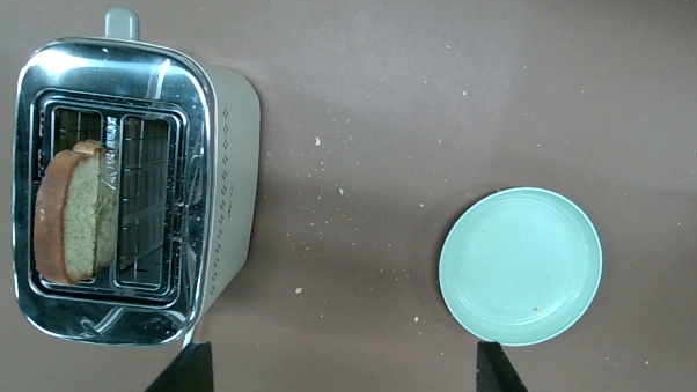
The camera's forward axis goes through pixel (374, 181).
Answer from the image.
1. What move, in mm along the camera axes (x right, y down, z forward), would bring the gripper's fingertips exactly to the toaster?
-143, -111, 179
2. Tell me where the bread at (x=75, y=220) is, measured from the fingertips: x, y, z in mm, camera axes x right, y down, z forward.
-203, -35, 153
